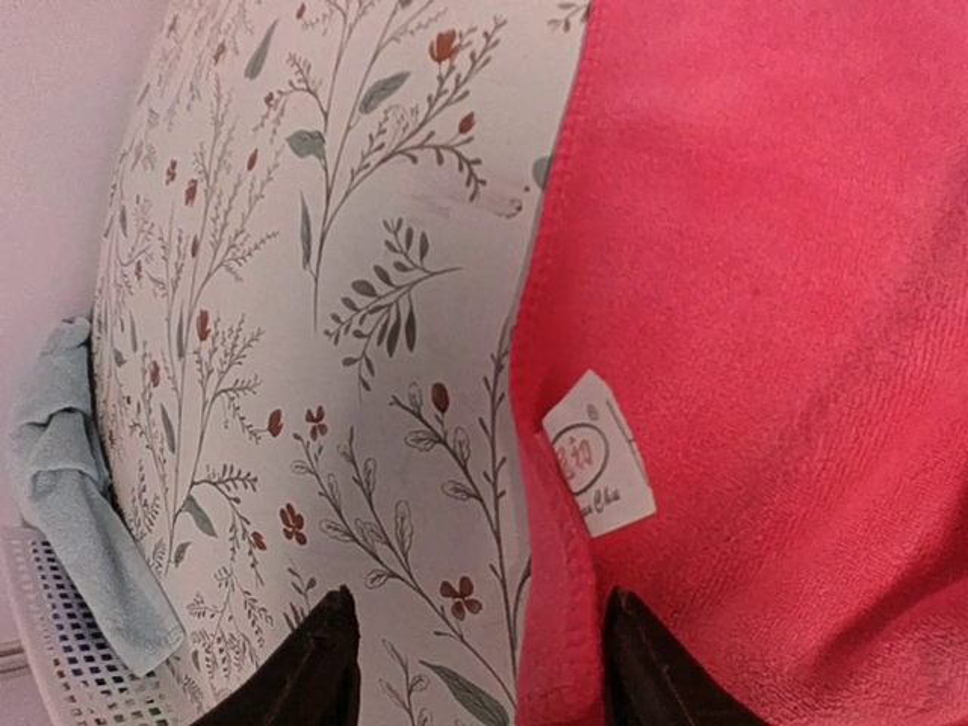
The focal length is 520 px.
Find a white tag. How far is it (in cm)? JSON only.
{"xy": [599, 462], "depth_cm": 10.9}
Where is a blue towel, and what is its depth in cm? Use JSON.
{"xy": [58, 469], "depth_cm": 27.9}
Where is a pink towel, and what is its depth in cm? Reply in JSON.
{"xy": [750, 256], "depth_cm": 9.0}
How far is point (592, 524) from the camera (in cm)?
10.9
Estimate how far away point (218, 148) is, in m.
0.214
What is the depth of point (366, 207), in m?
0.153
